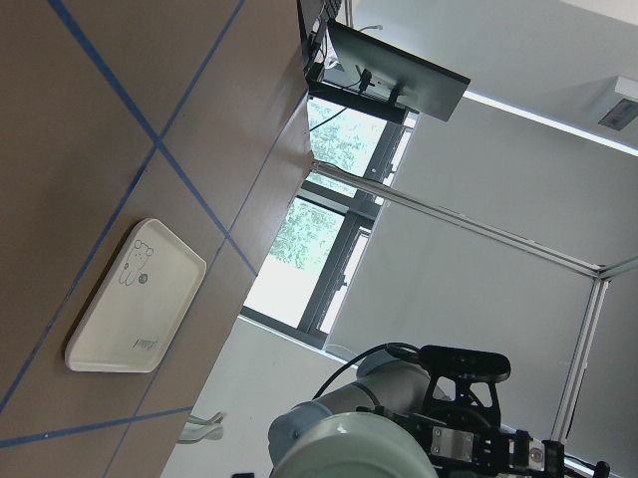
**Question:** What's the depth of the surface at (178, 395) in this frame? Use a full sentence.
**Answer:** The surface at (178, 395) sits 109.0 cm from the camera.

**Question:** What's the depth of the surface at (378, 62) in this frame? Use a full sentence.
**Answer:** The surface at (378, 62) sits 105.4 cm from the camera.

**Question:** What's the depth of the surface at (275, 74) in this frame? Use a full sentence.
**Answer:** The surface at (275, 74) sits 87.8 cm from the camera.

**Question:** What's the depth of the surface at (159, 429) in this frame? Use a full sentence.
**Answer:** The surface at (159, 429) sits 104.4 cm from the camera.

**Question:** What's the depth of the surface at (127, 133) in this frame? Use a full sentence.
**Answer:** The surface at (127, 133) sits 53.2 cm from the camera.

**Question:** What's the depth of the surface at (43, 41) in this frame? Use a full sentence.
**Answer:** The surface at (43, 41) sits 37.9 cm from the camera.

